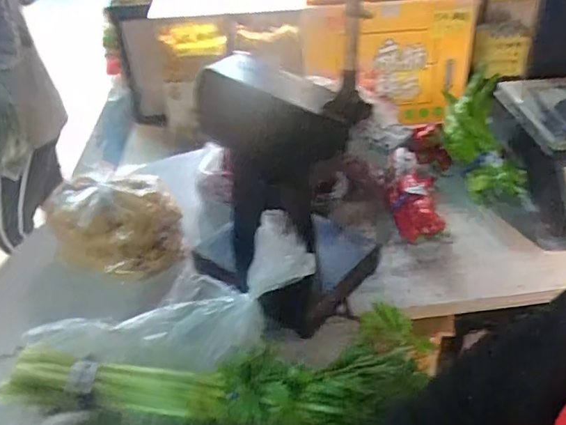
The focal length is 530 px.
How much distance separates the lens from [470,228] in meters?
0.982

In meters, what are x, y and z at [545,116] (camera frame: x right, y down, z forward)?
(0.504, -0.184, 1.002)

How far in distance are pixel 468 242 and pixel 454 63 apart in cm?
191.2

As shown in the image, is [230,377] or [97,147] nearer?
[230,377]

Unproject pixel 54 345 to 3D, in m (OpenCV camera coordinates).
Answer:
(-0.280, 0.163, 0.669)

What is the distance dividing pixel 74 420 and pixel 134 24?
2.362m

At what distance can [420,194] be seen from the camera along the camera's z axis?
1.009 meters

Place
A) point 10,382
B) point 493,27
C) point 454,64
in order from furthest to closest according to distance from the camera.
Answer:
point 454,64
point 493,27
point 10,382

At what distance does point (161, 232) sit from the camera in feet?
3.212

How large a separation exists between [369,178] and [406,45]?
1693 millimetres

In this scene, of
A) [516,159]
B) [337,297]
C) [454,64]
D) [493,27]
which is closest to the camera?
[337,297]

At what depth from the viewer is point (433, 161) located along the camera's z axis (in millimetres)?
1166

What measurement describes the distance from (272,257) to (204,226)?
0.460 meters

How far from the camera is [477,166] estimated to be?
104.5cm

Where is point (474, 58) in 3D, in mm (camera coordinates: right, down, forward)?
(975, -782, 2675)

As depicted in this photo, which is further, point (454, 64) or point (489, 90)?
point (454, 64)

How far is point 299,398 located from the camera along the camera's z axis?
626mm

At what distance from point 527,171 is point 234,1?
1753 millimetres

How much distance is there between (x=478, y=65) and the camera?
2.617 m

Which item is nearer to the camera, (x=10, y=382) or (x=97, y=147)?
(x=10, y=382)

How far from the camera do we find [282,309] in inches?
33.71

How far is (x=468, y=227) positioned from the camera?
3.224 ft

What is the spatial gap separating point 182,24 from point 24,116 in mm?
1204
